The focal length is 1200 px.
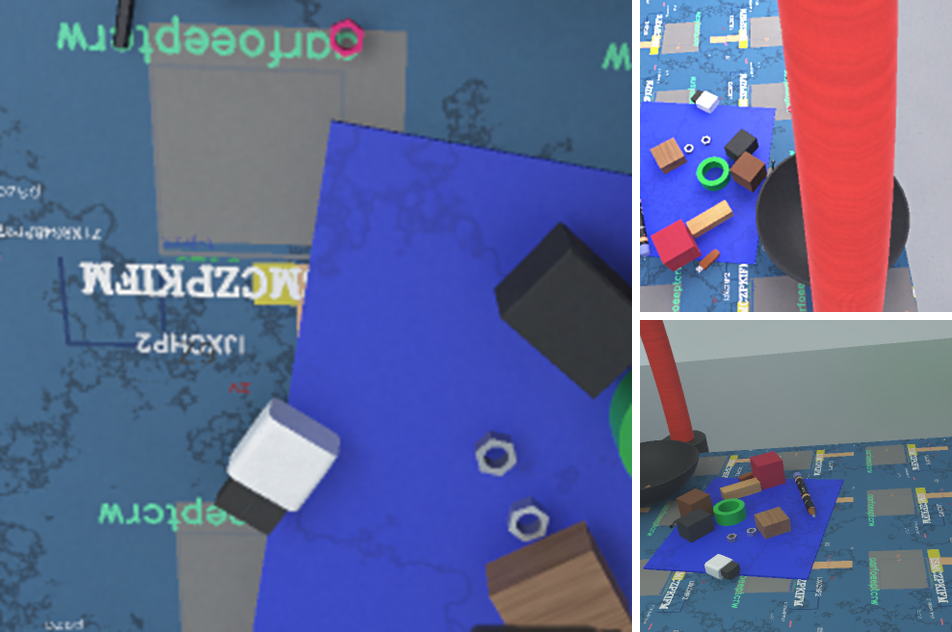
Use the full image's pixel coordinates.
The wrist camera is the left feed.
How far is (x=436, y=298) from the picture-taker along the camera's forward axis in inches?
15.37

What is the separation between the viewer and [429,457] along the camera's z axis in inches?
16.21

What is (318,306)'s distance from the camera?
1.293 ft

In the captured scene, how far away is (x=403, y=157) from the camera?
0.374 metres

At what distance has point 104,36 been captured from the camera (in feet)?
1.215

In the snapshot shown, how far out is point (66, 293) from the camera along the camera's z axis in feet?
1.316
